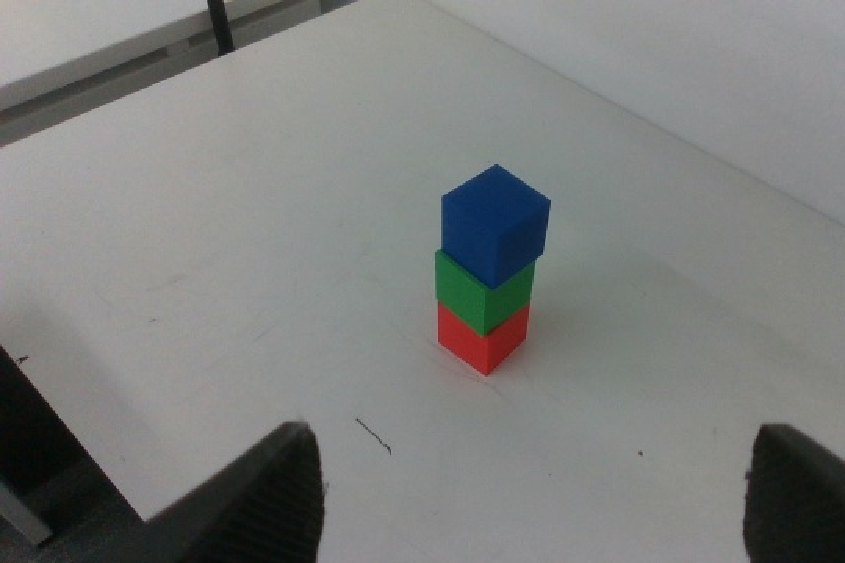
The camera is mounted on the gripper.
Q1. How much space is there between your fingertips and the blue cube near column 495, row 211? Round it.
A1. 0.32 m

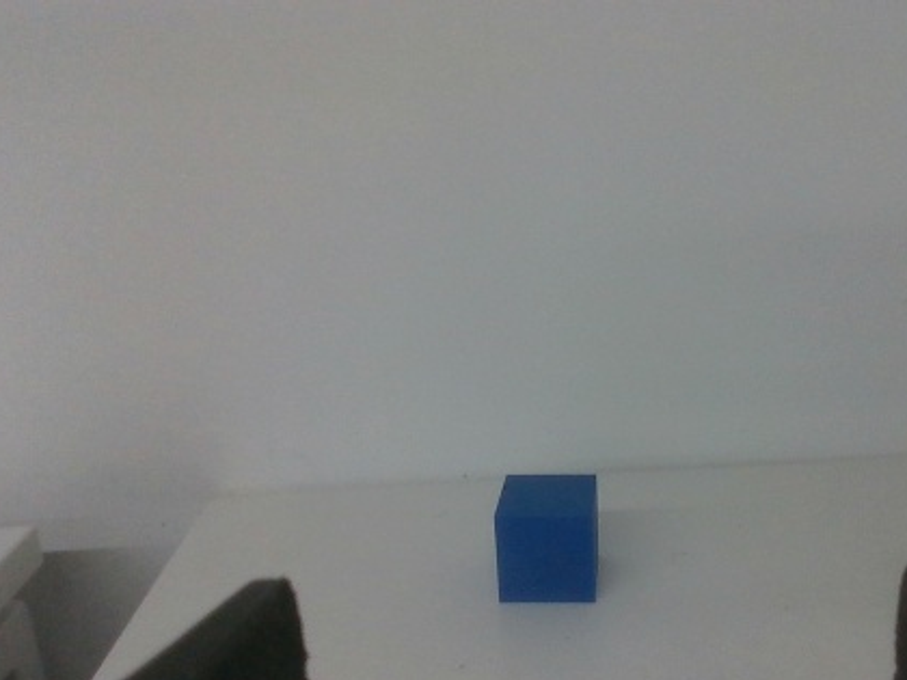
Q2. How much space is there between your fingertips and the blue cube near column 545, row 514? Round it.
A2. 0.38 m

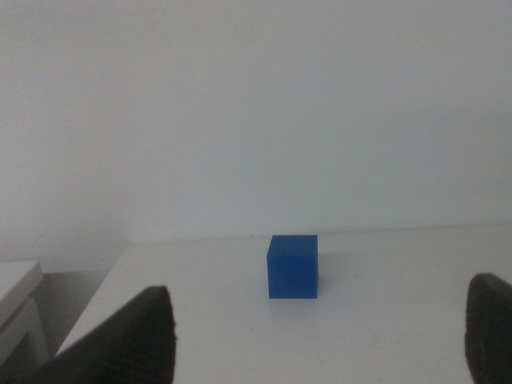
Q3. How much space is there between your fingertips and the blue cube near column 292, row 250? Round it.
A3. 0.39 m

